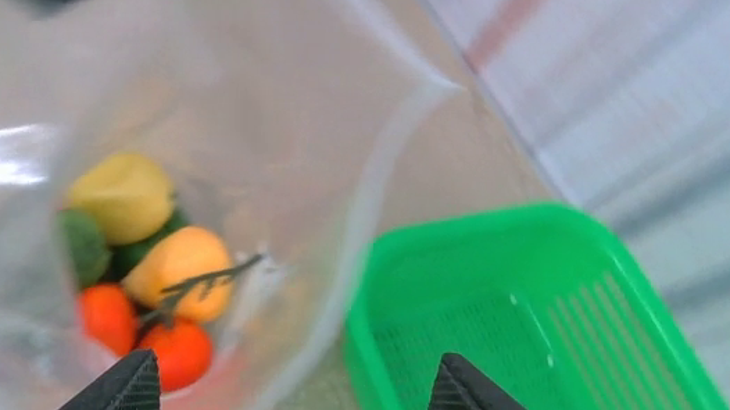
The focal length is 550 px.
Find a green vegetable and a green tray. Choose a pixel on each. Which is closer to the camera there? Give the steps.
Green vegetable: at (88, 248), depth ≈ 31.2 cm
Green tray: at (532, 289), depth ≈ 49.0 cm
Depths: 31.2 < 49.0
Answer: green vegetable
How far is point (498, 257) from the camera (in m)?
0.454
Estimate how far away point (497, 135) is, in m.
0.619
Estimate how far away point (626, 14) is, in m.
0.524
